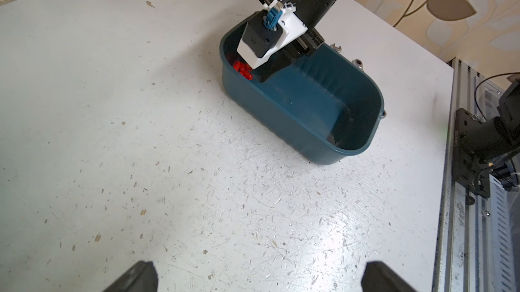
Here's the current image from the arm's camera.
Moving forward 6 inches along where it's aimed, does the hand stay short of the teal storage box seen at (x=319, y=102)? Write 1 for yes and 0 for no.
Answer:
1
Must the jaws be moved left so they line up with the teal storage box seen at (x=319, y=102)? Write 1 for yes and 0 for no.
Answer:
0
